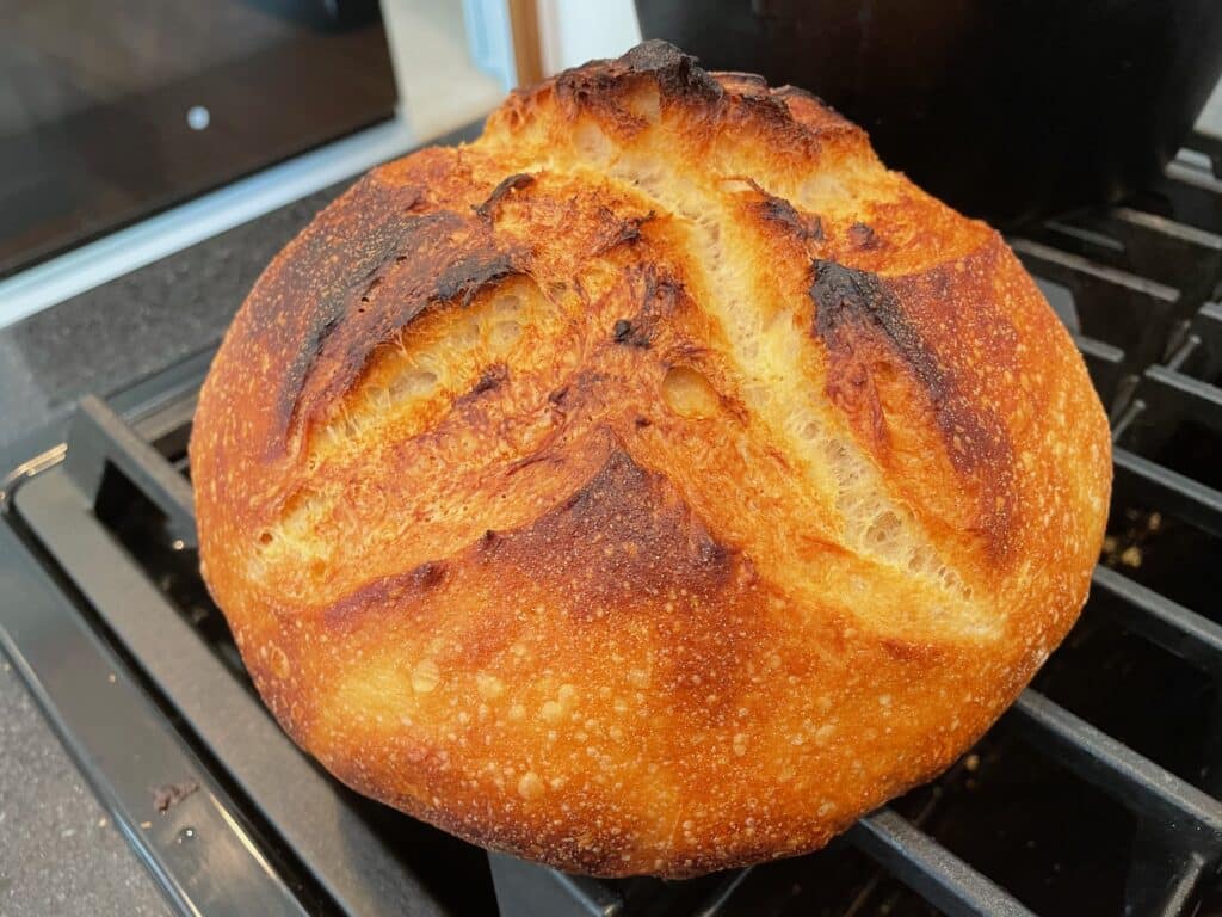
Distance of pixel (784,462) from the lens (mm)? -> That's 331 mm.
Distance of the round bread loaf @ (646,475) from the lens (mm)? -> That's 311 mm.
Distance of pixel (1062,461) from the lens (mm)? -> That's 348 mm.
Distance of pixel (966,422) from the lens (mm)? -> That's 332 mm.
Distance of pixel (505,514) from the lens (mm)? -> That's 318 mm.
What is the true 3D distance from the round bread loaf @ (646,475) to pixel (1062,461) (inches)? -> Around 4.4 in, point to point.
